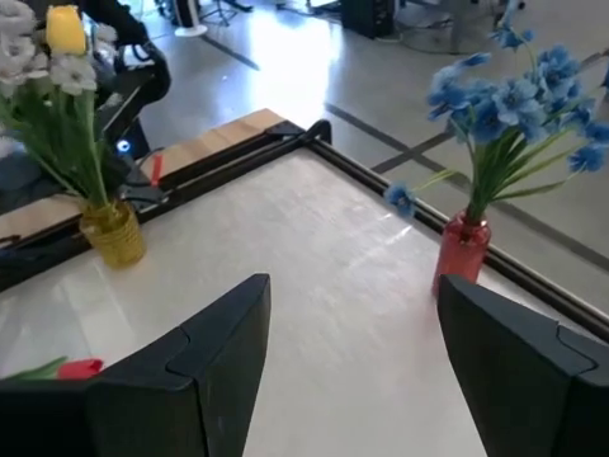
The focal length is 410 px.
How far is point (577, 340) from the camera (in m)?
0.07
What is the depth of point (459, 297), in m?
0.09
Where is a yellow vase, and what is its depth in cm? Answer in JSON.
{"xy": [113, 234], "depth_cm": 55.7}
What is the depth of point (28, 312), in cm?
54.1
